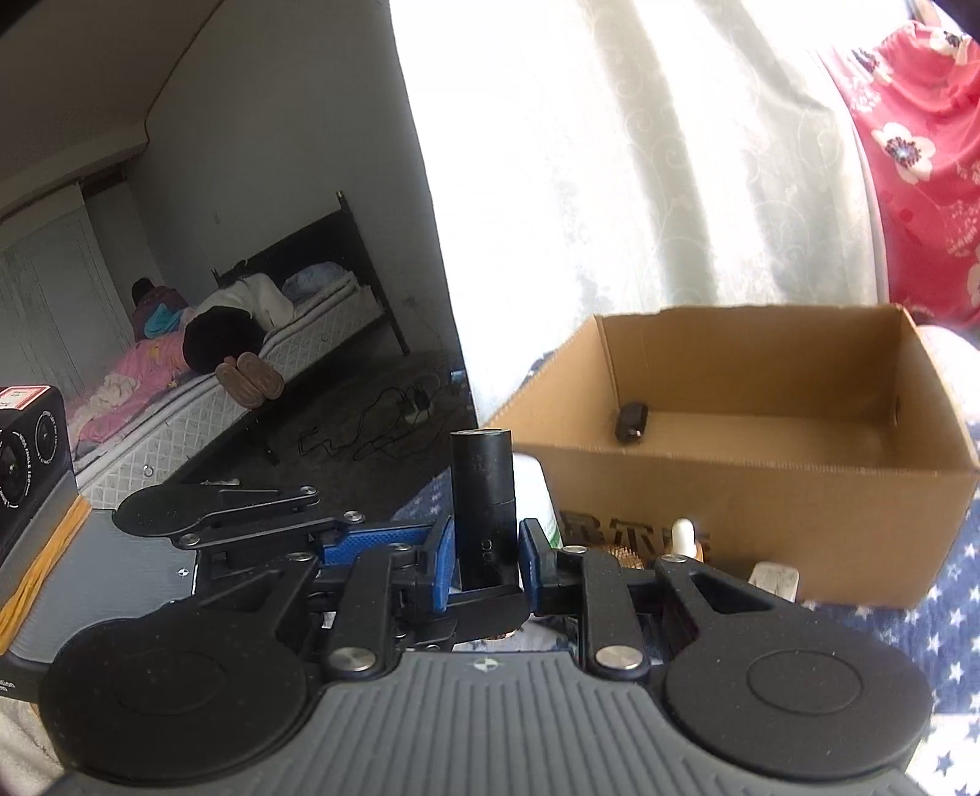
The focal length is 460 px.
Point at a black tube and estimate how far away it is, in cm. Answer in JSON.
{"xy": [481, 478], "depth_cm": 13.0}
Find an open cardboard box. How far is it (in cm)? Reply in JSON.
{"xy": [797, 521], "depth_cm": 19.8}
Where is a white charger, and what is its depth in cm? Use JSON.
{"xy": [775, 576], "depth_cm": 20.0}
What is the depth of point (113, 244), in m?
2.843
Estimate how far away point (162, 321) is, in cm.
185.5
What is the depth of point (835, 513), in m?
0.181
